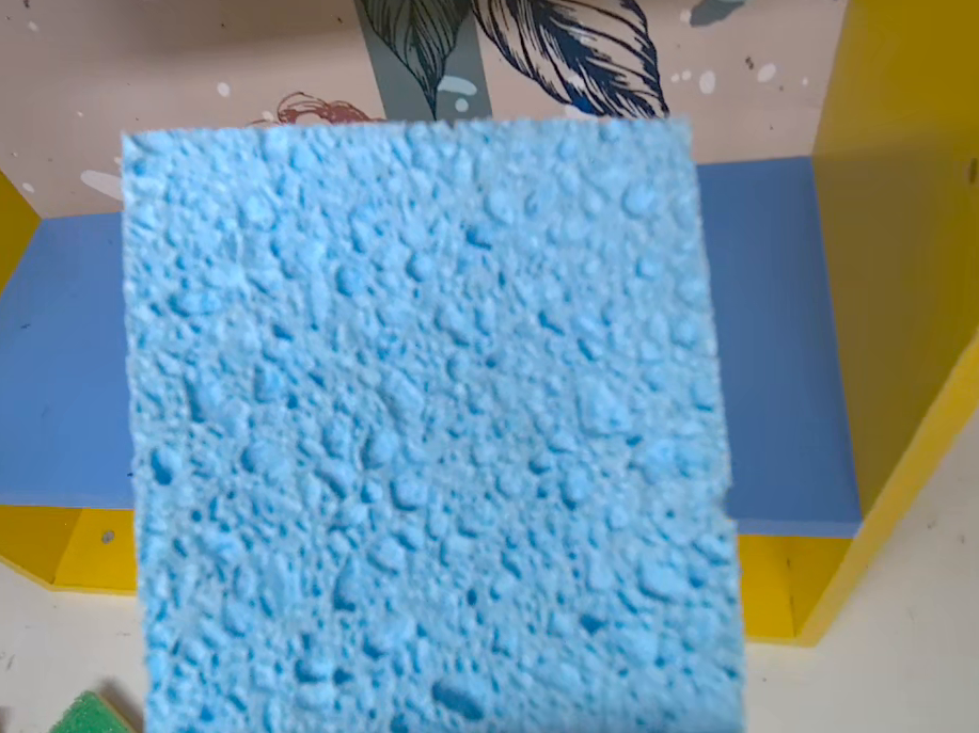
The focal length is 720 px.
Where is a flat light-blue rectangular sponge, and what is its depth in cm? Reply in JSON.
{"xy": [430, 503], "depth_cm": 8.1}
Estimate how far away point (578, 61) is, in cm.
51.4
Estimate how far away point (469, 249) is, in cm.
8.4
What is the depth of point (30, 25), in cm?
55.7
